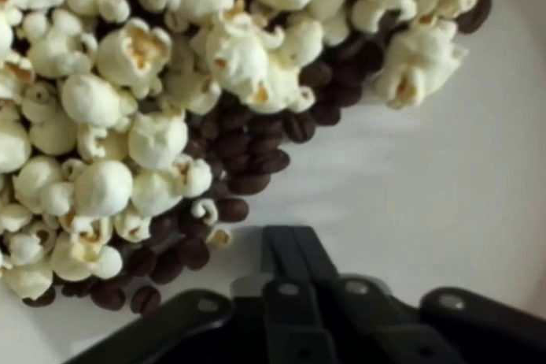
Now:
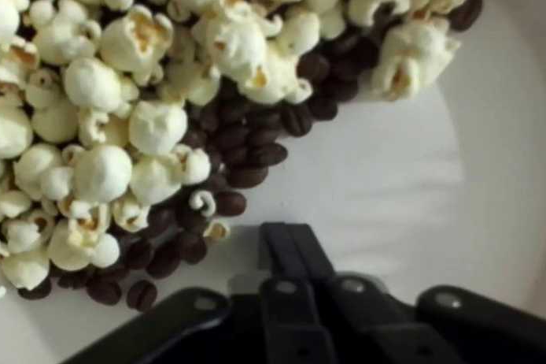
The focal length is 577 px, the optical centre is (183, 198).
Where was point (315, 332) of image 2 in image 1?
on the gripper
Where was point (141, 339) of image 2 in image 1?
on the gripper
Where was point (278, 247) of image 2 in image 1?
on the gripper
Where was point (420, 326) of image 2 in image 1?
on the gripper
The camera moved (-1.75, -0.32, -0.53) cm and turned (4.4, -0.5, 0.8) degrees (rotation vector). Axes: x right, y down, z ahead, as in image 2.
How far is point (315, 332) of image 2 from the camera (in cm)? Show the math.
In image 1: it moves with the camera, so can't triangulate
Depth by eye ≈ 10.3 cm
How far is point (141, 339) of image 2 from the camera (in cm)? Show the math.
In image 1: it moves with the camera, so can't triangulate
Depth by eye ≈ 10.8 cm
